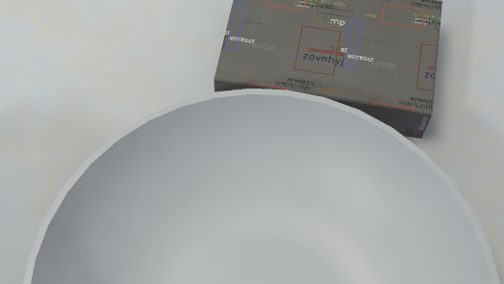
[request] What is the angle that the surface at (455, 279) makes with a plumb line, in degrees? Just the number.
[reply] 38
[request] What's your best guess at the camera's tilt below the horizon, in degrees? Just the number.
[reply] 62
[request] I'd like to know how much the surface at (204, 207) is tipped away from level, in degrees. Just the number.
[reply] 27
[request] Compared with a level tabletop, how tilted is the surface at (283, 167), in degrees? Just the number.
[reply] 34
